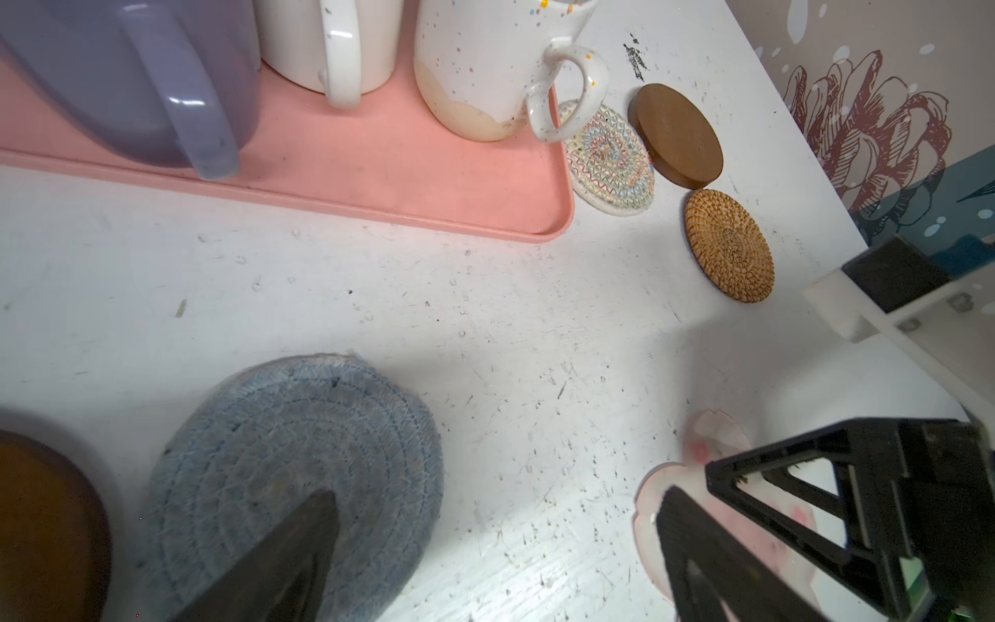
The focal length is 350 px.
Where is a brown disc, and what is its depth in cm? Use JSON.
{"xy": [730, 249], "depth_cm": 31.5}
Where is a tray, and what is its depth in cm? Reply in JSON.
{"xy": [371, 163], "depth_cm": 20.7}
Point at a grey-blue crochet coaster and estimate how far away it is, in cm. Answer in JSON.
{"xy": [309, 424], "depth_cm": 14.9}
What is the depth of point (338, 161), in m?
0.199
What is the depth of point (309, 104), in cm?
20.3
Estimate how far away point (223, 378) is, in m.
0.148
